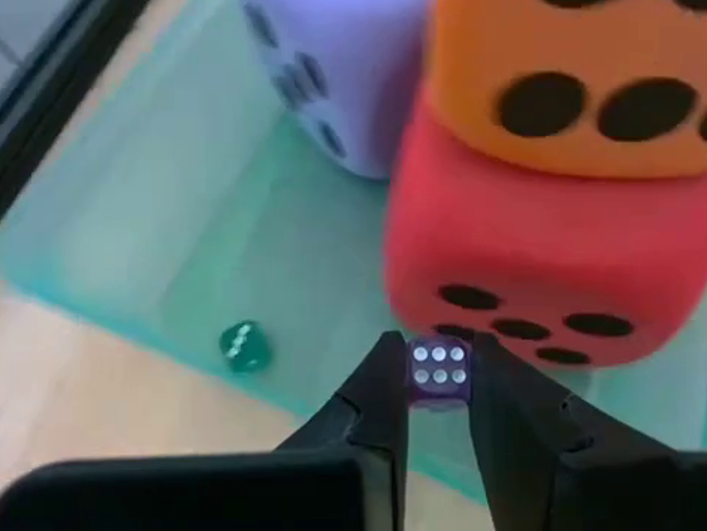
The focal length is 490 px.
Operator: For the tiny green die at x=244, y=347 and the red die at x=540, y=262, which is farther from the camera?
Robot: the tiny green die
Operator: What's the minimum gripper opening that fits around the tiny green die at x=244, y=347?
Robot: 18 millimeters
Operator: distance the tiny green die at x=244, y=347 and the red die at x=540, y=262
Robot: 120 millimeters
